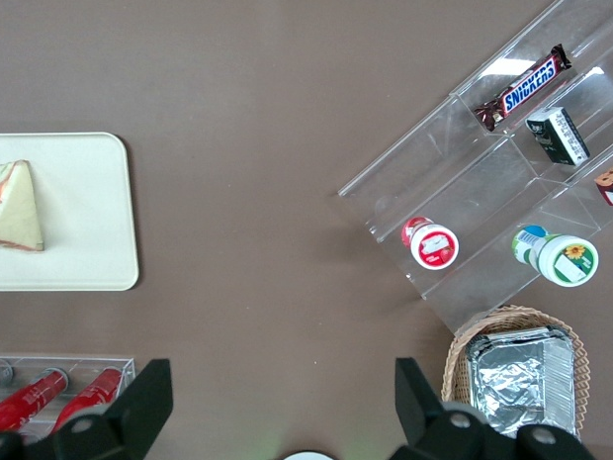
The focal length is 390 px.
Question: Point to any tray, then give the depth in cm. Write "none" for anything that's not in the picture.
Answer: [87, 209], 63.8 centimetres

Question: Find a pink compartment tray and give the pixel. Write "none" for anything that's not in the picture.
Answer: none

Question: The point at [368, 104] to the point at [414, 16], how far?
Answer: Roughly 13.3 centimetres.

